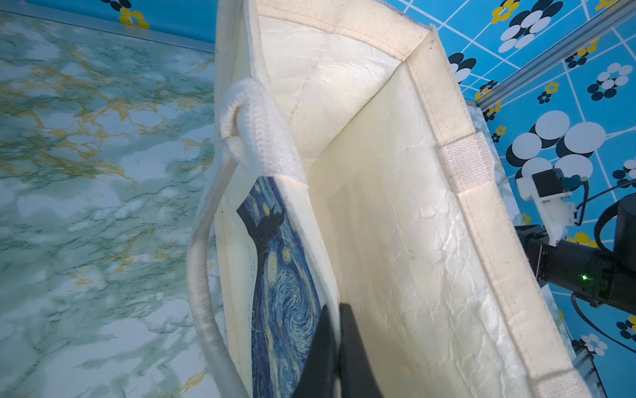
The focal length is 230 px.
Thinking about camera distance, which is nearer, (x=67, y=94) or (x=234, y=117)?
(x=234, y=117)

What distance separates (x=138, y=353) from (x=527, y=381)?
0.36 m

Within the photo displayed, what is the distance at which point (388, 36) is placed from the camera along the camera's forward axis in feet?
0.55

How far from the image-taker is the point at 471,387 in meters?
0.18

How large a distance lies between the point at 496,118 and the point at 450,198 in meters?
0.82

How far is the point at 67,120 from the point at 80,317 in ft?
0.73

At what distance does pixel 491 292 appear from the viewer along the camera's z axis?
16.2 cm

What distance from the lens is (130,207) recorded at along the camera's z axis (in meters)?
0.31

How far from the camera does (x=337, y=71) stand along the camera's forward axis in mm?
191

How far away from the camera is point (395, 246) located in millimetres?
221

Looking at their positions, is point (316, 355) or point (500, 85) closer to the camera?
point (316, 355)

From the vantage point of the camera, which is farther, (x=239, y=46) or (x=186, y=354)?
(x=186, y=354)

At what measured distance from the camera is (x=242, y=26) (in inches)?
4.12

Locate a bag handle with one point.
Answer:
[202, 278]

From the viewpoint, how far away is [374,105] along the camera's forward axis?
0.22 meters

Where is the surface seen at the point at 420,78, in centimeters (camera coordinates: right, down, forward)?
(8.4, -9.3, 17.9)

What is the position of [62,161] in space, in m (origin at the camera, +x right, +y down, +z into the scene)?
(-0.306, -0.043, 0.295)

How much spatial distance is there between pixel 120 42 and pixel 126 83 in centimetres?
7.1
